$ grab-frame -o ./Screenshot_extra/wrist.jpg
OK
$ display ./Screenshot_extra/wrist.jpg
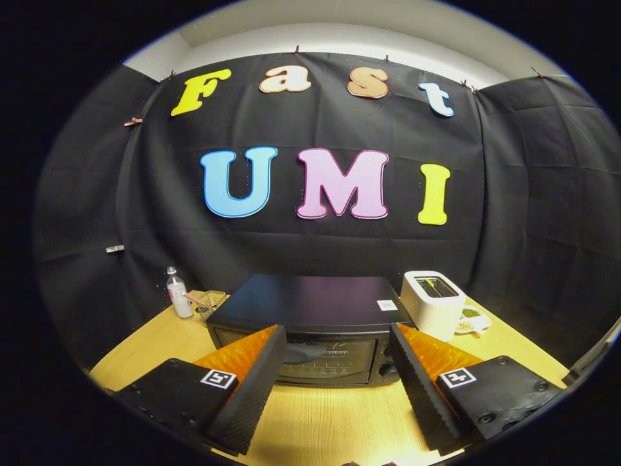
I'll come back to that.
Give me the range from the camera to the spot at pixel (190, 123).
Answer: 27.9 inches
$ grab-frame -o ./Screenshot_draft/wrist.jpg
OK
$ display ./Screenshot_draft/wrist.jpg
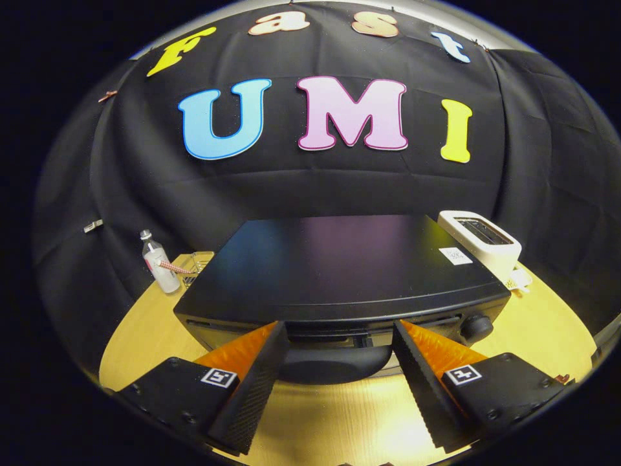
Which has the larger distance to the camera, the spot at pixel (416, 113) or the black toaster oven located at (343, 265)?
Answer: the spot at pixel (416, 113)
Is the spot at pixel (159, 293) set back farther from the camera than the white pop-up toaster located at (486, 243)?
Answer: yes
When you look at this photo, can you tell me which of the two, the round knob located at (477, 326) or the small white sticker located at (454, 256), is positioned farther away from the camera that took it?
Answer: the small white sticker
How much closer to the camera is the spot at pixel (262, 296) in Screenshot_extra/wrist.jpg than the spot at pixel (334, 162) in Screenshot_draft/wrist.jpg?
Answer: 10.3 inches
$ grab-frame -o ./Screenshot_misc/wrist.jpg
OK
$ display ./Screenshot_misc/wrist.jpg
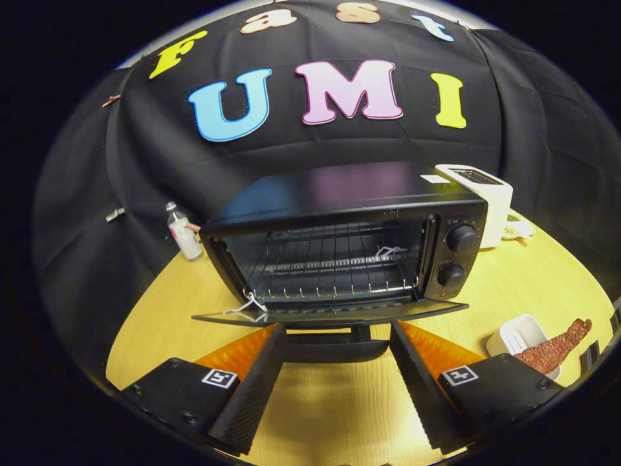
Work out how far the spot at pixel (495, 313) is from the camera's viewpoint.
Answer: 8.1 inches
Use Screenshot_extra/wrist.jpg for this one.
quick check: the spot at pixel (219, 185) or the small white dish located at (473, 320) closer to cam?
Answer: the small white dish located at (473, 320)
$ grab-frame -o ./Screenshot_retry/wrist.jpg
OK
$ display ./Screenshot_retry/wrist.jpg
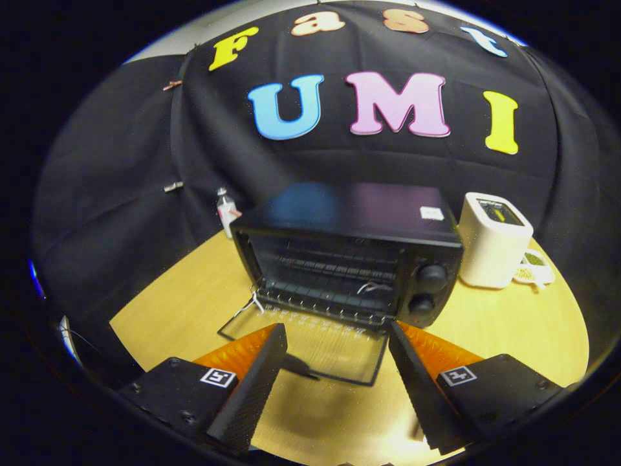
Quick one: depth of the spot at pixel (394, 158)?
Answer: 25.8 inches
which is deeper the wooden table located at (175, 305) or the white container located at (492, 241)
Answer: the wooden table
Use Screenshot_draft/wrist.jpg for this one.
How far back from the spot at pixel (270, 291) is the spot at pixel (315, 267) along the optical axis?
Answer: 1.0 inches
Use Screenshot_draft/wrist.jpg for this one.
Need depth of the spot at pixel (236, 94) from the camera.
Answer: 19.3 inches
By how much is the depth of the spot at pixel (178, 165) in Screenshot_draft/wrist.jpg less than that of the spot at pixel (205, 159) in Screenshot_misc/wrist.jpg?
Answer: 3.6 inches
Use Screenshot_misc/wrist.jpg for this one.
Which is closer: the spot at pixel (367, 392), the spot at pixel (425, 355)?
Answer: the spot at pixel (425, 355)
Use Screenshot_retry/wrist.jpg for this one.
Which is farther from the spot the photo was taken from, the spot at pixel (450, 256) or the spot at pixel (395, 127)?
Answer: the spot at pixel (395, 127)
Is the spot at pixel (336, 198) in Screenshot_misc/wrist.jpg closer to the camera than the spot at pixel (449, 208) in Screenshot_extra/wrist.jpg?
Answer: yes
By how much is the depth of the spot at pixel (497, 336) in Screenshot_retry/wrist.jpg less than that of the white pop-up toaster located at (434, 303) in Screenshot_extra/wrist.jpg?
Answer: 6.4 inches
